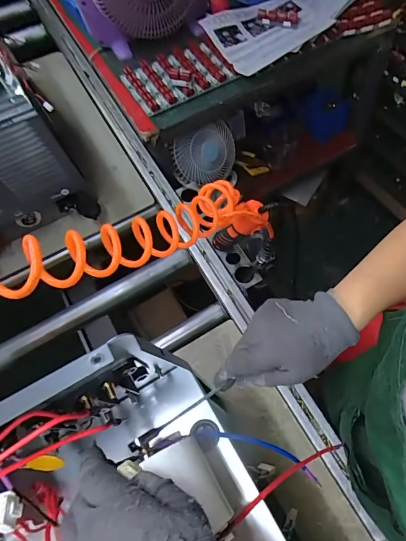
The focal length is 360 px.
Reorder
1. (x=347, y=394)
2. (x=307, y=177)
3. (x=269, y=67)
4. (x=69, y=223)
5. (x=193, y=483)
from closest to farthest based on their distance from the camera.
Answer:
(x=193, y=483), (x=347, y=394), (x=69, y=223), (x=269, y=67), (x=307, y=177)

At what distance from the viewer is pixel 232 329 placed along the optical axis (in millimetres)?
656

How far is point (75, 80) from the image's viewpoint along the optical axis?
1025mm

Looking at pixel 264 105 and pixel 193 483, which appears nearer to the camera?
pixel 193 483

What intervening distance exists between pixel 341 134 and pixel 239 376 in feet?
3.957

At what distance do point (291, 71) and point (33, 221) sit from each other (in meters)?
0.712

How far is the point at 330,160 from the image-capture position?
1.291 meters

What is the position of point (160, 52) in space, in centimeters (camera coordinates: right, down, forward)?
(-8.6, -53.0, 95.3)

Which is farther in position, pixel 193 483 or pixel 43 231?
pixel 43 231

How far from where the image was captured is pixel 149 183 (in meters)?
0.846

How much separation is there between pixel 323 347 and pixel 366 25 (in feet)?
3.232

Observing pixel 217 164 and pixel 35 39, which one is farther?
pixel 35 39

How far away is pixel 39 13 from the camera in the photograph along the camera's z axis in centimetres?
119.4

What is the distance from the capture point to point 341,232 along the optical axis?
149.6 centimetres

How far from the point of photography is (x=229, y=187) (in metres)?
0.580

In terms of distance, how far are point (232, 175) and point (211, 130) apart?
20.5 cm

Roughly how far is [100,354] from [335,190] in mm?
1375

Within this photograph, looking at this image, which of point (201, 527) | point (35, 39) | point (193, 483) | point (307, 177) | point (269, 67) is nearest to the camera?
point (201, 527)

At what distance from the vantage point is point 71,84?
1.018 meters

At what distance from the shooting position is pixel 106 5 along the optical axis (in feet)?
2.860

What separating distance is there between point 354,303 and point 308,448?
1.139ft

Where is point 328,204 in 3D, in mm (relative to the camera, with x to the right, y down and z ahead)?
(538, -273, 1454)

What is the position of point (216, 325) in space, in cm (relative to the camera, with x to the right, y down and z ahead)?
(3.3, 10.8, 69.3)
